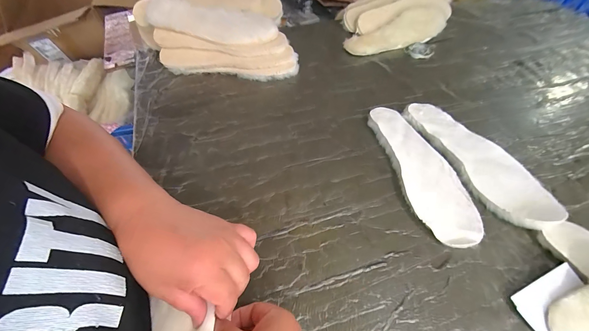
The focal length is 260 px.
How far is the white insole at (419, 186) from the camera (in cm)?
41.9
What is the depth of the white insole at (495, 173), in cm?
43.0
